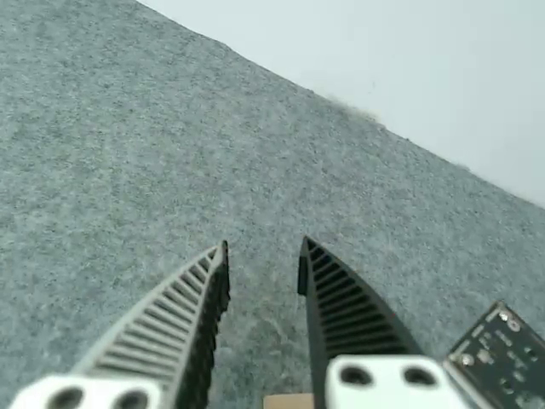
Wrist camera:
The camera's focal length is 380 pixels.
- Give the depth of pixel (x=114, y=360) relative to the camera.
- 3.2 in
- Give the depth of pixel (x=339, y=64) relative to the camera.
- 14.9 in
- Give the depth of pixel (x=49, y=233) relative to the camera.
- 8.8 in
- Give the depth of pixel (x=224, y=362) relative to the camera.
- 8.6 in
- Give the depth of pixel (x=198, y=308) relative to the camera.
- 3.8 in
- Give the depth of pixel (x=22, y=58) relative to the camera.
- 11.1 in
